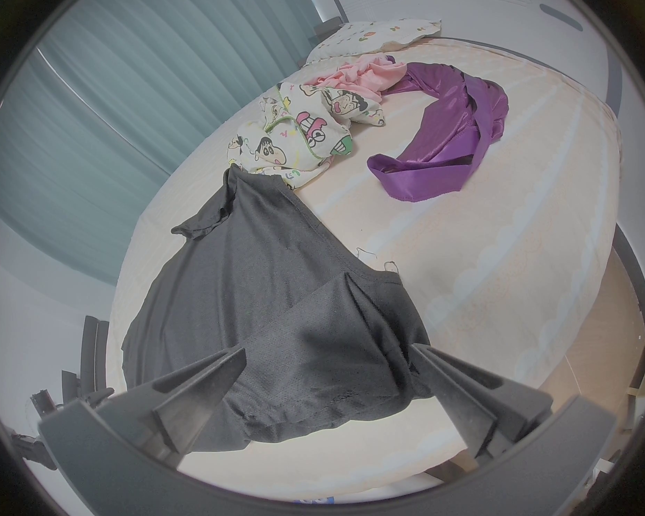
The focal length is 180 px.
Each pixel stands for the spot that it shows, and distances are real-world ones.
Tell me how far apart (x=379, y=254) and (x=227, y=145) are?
2.076 feet

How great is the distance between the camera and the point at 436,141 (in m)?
0.149

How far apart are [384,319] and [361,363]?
34mm

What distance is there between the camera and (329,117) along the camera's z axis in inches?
6.62

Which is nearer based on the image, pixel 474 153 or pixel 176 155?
pixel 474 153

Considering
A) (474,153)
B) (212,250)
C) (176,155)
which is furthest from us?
(176,155)

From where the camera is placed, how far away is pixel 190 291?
0.234 m

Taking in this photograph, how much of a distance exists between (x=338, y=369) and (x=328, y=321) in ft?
0.117

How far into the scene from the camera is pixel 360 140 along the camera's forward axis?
225 millimetres

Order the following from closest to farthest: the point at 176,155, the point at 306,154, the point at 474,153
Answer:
the point at 474,153 → the point at 306,154 → the point at 176,155

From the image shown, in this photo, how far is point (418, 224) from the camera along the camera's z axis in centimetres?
14.6

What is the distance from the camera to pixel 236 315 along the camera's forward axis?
17.7 centimetres

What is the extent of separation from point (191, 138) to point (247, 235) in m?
1.498

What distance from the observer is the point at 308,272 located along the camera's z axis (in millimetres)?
163

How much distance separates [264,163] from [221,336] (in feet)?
0.757

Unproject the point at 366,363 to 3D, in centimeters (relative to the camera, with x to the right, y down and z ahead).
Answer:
(2.9, 7.0, 10.7)

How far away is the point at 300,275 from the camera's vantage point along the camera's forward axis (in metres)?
0.166

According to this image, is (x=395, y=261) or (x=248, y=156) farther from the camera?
(x=248, y=156)

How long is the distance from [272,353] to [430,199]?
0.197 m

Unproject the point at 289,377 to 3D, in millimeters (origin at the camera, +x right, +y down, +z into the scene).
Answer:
(-25, 90, 120)

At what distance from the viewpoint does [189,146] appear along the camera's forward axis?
1.059 m

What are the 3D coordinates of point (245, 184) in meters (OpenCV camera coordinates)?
(-0.118, -0.113, 0.252)
